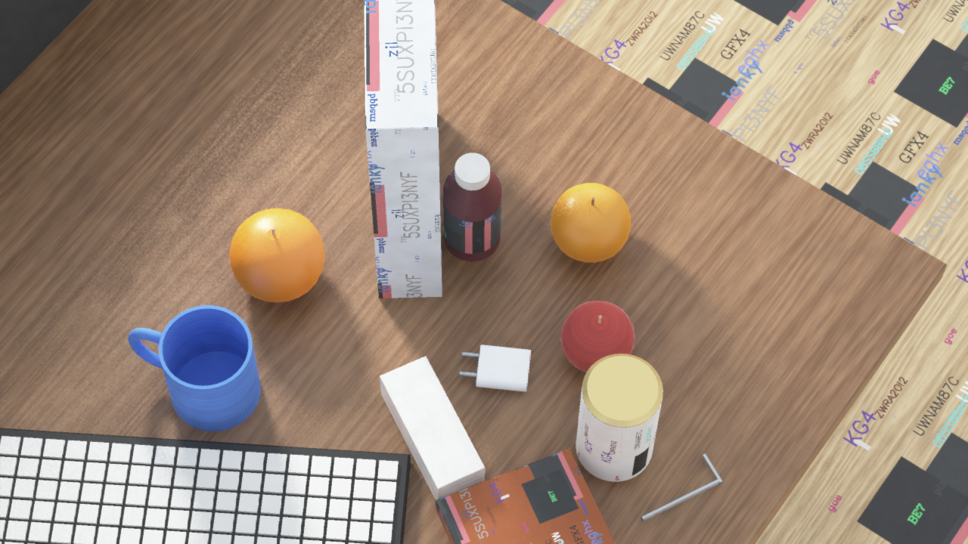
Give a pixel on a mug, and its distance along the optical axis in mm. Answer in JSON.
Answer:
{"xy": [204, 362], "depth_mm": 1916}

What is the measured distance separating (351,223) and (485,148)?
0.146 metres

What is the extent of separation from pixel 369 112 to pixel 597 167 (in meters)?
0.367

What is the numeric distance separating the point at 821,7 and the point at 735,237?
4.129 ft

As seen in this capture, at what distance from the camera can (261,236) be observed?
189.5 centimetres

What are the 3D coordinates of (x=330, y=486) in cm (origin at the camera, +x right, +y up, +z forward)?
(-12.9, -18.2, 185.1)

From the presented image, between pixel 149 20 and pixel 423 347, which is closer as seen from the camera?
pixel 423 347

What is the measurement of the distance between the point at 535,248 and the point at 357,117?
21.6 cm

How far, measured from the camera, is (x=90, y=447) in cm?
186.3

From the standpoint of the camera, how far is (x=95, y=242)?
197.7 cm

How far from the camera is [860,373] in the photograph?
75.58 inches

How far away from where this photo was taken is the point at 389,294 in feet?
6.381

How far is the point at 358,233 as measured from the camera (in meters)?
1.983

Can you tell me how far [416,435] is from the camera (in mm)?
1848

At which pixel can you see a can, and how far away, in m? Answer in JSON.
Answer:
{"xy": [618, 417], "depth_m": 1.765}

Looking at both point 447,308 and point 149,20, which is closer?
point 447,308

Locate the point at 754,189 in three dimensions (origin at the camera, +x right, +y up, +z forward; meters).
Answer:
(0.248, 0.076, 2.008)

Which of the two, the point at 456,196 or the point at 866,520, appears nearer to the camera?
the point at 456,196

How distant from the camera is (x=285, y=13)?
6.880ft
